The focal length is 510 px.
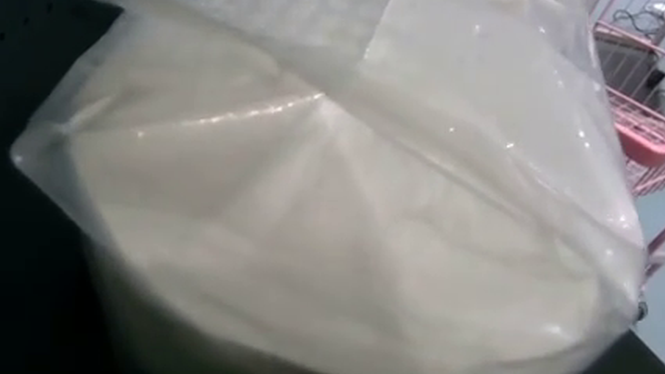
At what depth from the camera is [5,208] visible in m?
0.242

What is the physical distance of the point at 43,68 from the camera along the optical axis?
0.322m

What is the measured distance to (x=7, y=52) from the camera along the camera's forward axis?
30.5 cm

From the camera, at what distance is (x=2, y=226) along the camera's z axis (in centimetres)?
23.6

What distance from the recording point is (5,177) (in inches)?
10.00

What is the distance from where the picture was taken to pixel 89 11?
1.213 feet

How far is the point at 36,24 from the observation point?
0.327m
